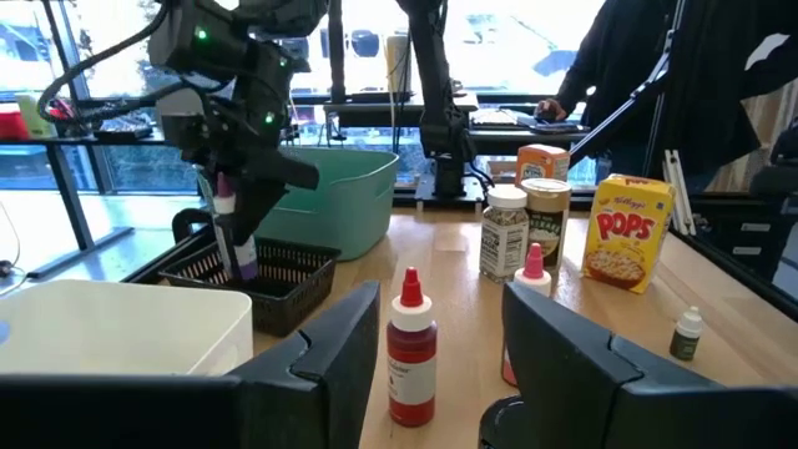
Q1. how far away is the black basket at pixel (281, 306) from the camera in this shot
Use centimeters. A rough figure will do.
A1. about 37 centimeters

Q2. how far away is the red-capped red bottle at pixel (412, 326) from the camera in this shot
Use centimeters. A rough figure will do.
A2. about 26 centimeters

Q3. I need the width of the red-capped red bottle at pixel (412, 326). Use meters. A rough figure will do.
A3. about 0.03 meters

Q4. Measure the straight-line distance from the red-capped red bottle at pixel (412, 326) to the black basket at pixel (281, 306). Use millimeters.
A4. about 159 millimeters

